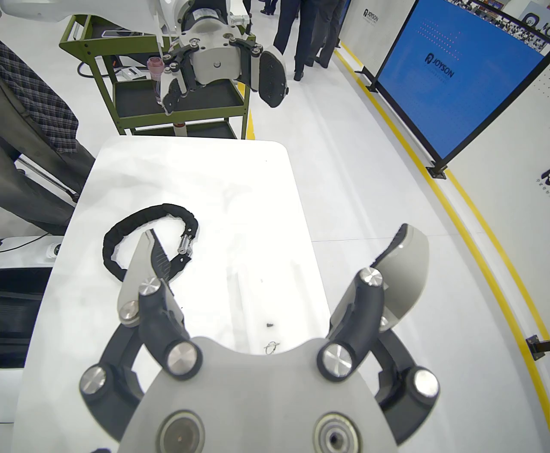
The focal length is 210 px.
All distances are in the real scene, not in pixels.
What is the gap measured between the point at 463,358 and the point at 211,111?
6.301ft

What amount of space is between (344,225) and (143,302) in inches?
55.10

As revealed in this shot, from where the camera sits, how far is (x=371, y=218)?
143.0 centimetres

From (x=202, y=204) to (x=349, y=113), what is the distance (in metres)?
2.186

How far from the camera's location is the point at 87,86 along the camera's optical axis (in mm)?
1730

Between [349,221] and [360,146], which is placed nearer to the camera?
[349,221]

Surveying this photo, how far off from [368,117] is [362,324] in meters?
2.635

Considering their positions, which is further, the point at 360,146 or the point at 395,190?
the point at 360,146

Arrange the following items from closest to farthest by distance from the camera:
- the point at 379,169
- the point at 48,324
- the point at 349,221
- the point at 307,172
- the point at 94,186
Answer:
the point at 48,324, the point at 94,186, the point at 349,221, the point at 307,172, the point at 379,169

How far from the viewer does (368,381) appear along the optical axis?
0.927 metres

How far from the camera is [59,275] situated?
0.409 metres

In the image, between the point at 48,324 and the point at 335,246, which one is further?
the point at 335,246

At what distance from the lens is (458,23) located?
4.495 feet

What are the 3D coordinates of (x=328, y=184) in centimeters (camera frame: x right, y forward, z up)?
(44.8, 152.5, 27.0)

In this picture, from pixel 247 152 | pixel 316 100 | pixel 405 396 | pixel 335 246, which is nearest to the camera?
pixel 405 396

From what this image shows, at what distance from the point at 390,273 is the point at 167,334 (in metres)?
0.085

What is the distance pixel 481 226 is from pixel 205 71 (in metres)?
2.341

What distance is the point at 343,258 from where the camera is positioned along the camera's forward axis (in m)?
1.231

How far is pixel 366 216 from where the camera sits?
1.430 m

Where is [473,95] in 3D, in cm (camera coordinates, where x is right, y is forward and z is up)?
(158.0, 139.8, 96.0)

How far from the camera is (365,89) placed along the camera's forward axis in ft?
8.163

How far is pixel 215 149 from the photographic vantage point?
676 mm

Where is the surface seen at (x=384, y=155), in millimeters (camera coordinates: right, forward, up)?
(1089, 1857, 610)
